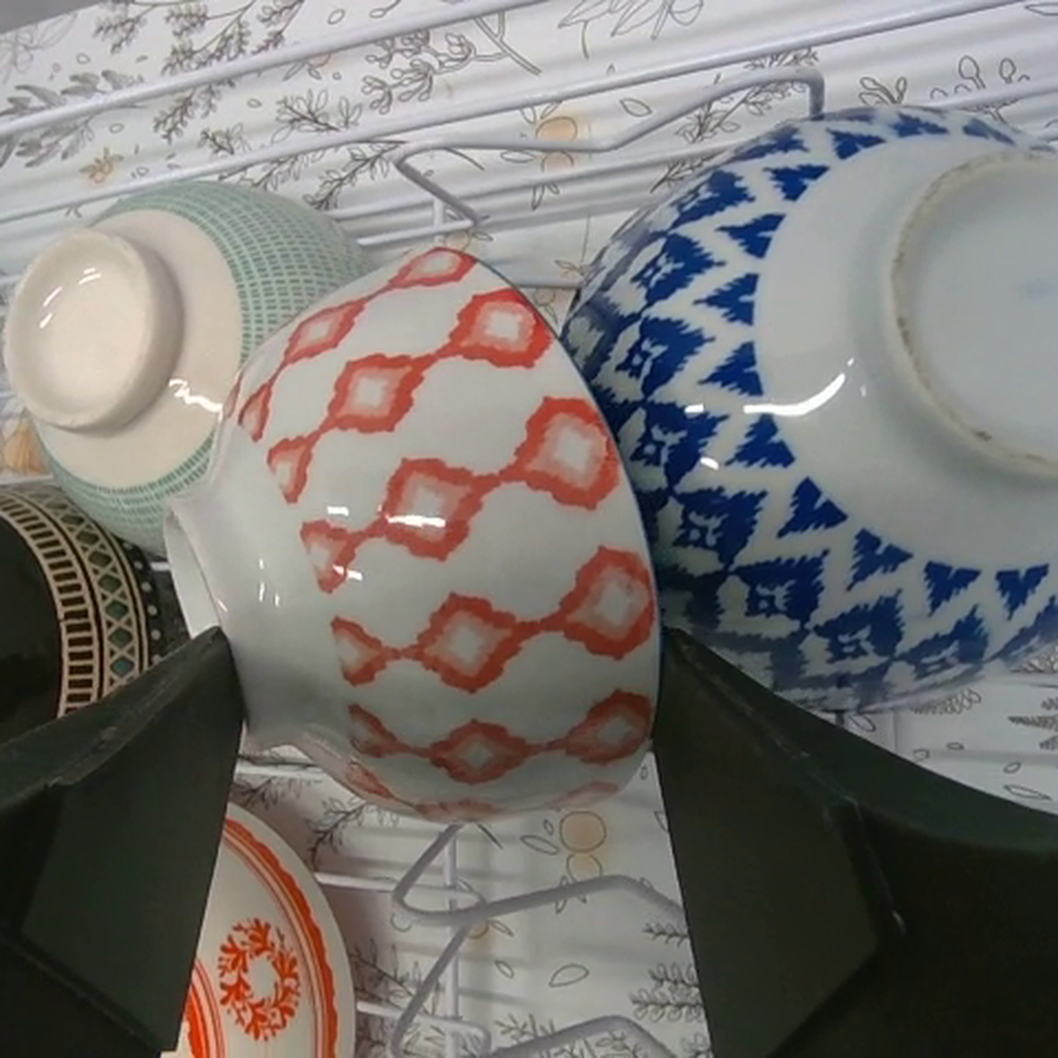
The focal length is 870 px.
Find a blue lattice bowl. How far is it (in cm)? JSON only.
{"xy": [869, 353], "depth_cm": 12.0}
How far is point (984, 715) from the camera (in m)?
0.204
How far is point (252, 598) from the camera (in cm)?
12.8
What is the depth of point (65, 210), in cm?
32.6
